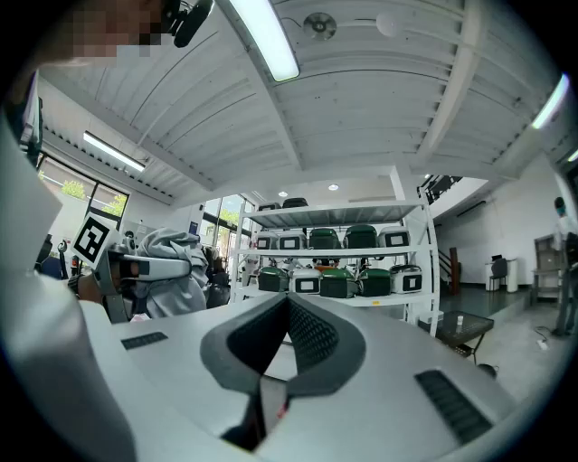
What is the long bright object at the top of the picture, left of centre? A ceiling light
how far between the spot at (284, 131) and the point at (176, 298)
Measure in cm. roughly 167.2 cm
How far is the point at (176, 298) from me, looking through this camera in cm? roughly 16.8 cm
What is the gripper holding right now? Nothing that can be seen
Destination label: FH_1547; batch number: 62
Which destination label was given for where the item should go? The destination label is FH_1547.
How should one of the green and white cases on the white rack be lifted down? Grip it firmly and keep it level
